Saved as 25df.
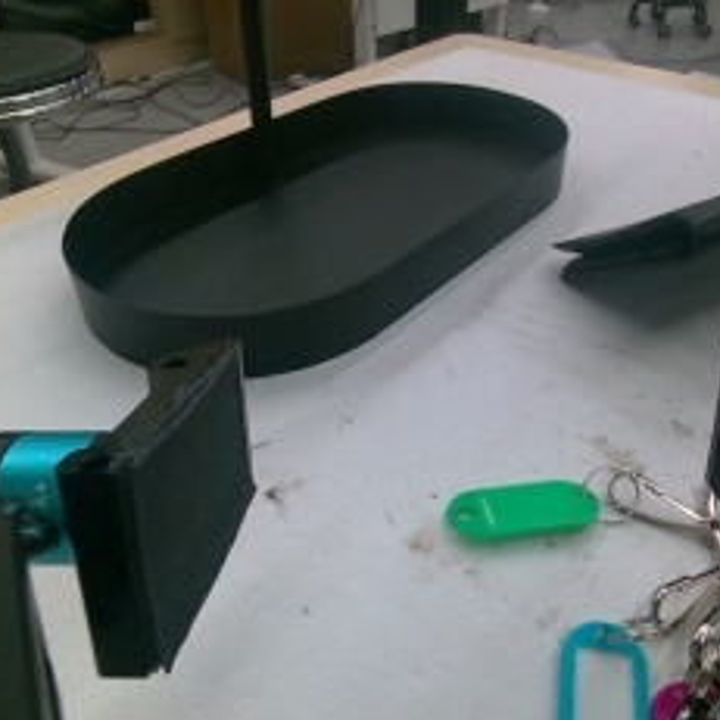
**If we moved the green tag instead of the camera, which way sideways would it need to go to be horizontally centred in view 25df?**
left

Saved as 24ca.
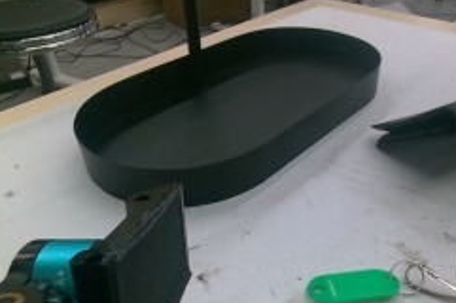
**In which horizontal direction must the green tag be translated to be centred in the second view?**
left

